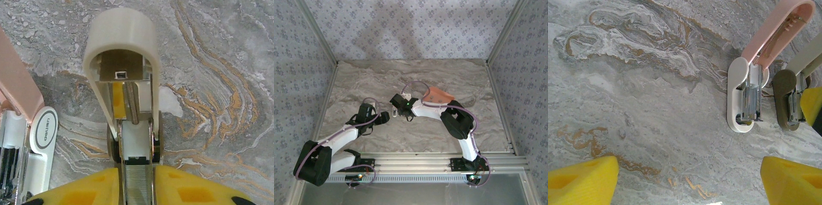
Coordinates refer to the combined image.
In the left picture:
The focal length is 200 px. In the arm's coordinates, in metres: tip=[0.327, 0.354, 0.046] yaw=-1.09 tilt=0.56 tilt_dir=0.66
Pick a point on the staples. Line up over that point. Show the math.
Staples: at (138, 192)
Going straight down, the gripper lands at: (139, 172)
Offset right in the picture ≈ 0.000 m
Offset up in the picture ≈ -0.010 m
Picture right, in the arm's axes = (cos(yaw), sin(yaw)) = (cos(-1.09), sin(-1.09)) = (0.462, -0.887)
Picture up, in the arm's axes = (-sin(yaw), cos(yaw)) = (0.887, 0.462)
Move = offset right × picture right + offset up × picture up = 0.000 × (0.462, -0.887) + (-0.010) × (0.887, 0.462) = (-0.009, -0.005) m
New position = tip + move = (0.327, 0.354) + (-0.009, -0.005) = (0.318, 0.349) m
Distance to move = √((-0.009)² + (-0.005)²) = 0.010 m
Lined up already (within 0.02 m)? 0.010 < 0.02, so yes
